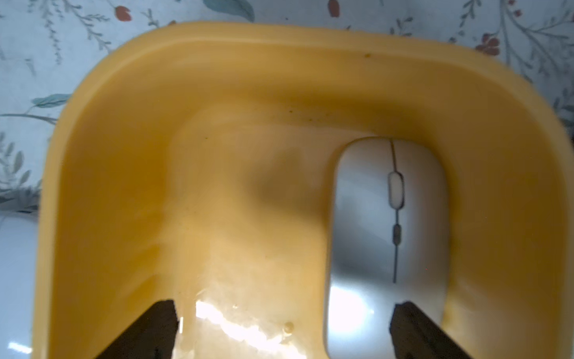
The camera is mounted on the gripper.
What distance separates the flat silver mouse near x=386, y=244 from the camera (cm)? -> 11.8 centimeters
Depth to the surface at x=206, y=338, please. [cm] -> 14.9 centimeters
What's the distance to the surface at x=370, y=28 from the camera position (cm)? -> 14.5 centimeters
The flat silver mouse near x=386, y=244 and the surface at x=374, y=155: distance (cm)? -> 3.8 centimeters
